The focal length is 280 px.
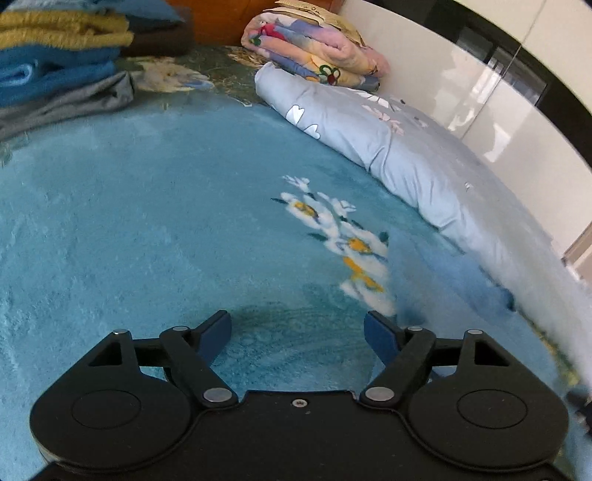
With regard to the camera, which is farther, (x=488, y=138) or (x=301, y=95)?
(x=488, y=138)

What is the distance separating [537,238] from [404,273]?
27.83 inches

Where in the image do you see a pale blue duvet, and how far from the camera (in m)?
(389, 148), 0.372 m

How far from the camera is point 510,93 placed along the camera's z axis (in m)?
1.031

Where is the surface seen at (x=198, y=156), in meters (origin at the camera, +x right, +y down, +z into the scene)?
(-0.106, -0.094, 0.263)

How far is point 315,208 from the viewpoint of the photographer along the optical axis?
28.4 cm

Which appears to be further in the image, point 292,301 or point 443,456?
point 292,301

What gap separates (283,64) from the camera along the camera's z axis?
0.798 metres

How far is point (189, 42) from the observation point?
20.10 inches

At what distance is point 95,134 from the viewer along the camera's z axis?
216mm

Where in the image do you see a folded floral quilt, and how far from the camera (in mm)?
(315, 48), 732 mm

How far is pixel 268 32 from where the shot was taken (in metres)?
0.762

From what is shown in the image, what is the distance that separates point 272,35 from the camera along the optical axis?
2.502 feet

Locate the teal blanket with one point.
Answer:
[148, 229]

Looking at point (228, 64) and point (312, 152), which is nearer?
point (312, 152)

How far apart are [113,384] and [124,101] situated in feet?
1.154

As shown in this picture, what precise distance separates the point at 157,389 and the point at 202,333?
46mm

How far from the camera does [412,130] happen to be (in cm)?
57.5

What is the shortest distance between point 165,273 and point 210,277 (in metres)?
0.030

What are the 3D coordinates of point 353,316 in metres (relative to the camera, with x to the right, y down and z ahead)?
(0.039, 0.052, 0.200)
